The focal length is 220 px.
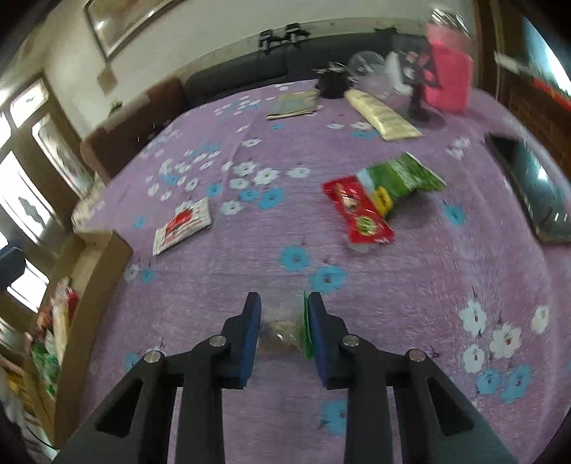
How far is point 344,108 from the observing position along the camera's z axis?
0.282 m

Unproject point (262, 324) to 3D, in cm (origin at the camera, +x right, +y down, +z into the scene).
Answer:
(-1.4, 5.2, 12.9)

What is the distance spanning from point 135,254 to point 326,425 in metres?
0.243

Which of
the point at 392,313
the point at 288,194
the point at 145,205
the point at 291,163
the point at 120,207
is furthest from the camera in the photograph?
the point at 120,207

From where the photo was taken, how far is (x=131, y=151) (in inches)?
41.79

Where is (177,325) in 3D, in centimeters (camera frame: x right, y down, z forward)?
(-8.0, 6.3, 14.3)

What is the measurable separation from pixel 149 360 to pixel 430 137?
1.001 ft

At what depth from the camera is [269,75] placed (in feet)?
3.386

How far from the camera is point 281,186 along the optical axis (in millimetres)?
200

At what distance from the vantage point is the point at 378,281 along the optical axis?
0.410ft

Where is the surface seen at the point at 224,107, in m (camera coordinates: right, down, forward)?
(-0.147, -0.331, 0.454)

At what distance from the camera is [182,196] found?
0.243 meters

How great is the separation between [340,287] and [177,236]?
0.502 feet

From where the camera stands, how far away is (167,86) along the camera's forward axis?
119.3cm

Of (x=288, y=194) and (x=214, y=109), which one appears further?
(x=214, y=109)

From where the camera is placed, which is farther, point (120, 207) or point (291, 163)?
point (120, 207)

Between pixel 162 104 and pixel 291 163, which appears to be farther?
pixel 162 104

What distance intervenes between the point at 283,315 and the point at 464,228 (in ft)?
0.478

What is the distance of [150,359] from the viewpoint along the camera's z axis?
0.202 feet

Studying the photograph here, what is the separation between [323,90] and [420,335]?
39.2 cm

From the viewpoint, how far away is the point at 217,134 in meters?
0.344

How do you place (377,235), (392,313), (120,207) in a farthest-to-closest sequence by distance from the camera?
1. (120,207)
2. (377,235)
3. (392,313)

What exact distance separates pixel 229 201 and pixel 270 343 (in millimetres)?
140
